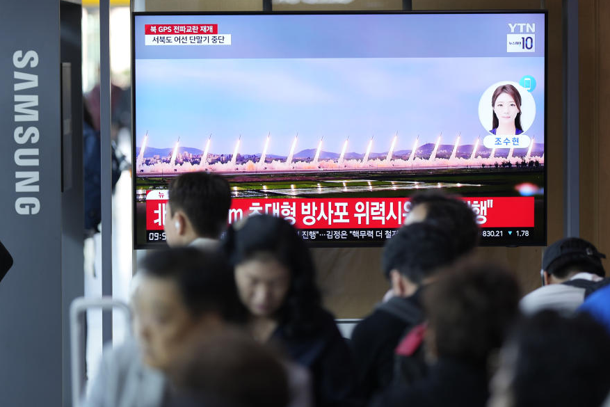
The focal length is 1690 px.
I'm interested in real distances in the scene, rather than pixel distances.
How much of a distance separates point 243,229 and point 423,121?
5127 mm

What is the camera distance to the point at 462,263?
311 cm

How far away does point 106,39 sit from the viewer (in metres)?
9.12

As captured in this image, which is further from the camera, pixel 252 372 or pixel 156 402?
pixel 156 402

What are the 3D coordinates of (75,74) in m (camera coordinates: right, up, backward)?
(-1.30, 0.73, -9.58)

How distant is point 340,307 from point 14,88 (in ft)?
8.04

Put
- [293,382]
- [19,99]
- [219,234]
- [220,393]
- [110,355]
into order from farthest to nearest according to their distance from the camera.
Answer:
[19,99]
[219,234]
[110,355]
[293,382]
[220,393]

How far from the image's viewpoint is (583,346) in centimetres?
239

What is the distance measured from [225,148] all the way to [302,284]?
203 inches

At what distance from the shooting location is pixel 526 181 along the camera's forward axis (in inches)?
370

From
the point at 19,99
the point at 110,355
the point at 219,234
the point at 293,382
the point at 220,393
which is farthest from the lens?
the point at 19,99

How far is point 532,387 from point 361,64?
7001 mm

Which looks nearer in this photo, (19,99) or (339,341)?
(339,341)

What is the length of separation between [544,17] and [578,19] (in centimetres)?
64

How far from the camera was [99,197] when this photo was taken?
1147cm

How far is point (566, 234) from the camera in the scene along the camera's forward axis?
944cm

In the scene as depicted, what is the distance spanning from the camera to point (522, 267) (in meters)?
10.0

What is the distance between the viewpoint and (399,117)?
9350 mm

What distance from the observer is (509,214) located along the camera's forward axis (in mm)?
9430

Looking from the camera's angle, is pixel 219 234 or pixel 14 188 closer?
pixel 219 234

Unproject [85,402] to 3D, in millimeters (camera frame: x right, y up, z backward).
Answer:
(-465, -421, -3574)

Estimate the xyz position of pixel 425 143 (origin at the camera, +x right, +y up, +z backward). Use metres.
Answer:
(0.67, 0.33, -9.34)

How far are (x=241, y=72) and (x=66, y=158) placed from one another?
107cm
